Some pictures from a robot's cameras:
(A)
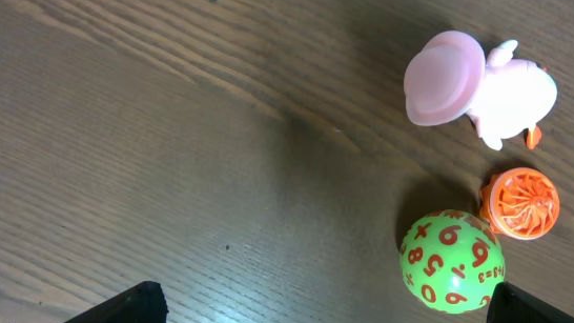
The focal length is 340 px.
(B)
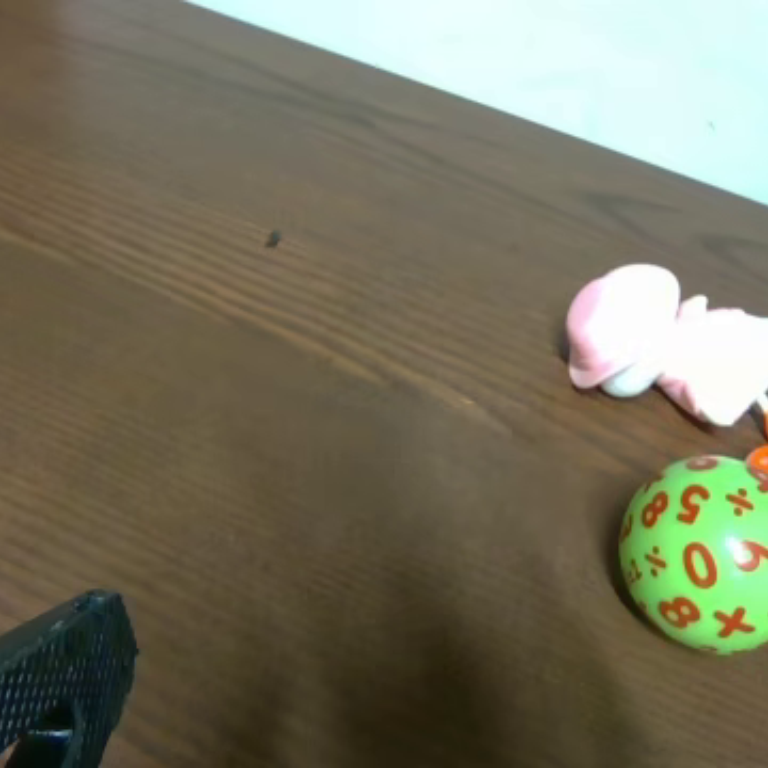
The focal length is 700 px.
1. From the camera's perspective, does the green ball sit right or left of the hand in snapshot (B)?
Right.
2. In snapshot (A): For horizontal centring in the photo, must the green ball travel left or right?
Left.
